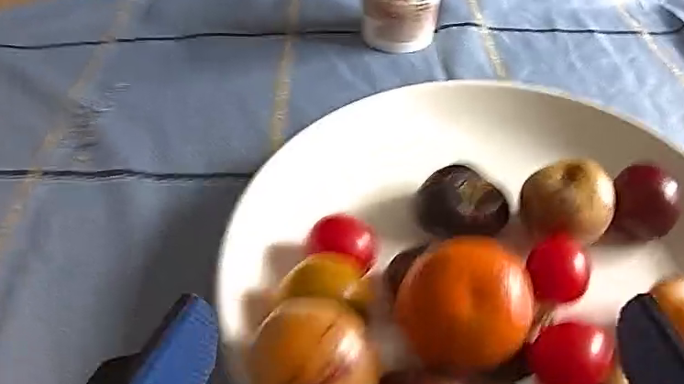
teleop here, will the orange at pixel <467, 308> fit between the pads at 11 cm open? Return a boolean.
True

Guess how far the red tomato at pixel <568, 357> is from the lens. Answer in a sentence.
From where the picture was taken, the red tomato at pixel <568, 357> is about 18.0 cm away.

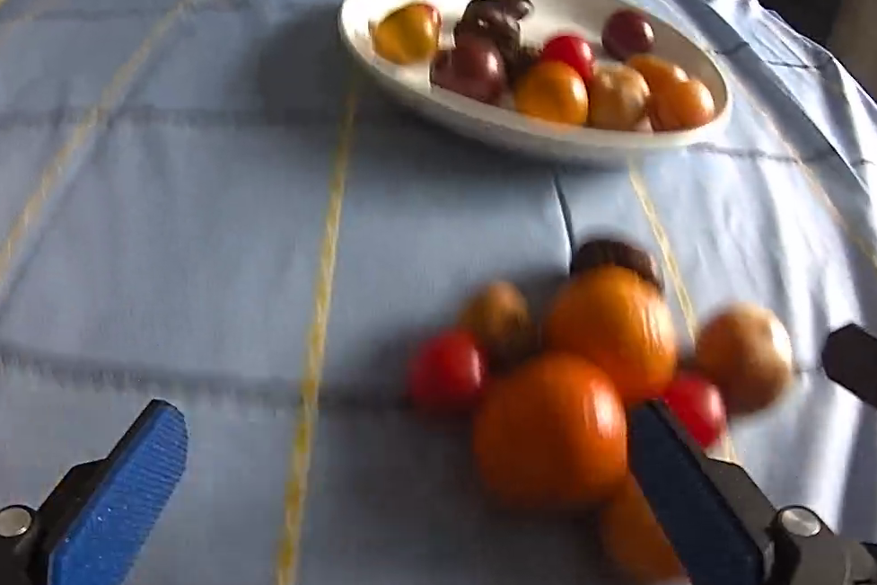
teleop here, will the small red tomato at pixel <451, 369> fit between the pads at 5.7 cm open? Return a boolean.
True

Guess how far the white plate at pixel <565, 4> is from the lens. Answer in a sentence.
From where the picture was taken, the white plate at pixel <565, 4> is about 40.6 cm away.

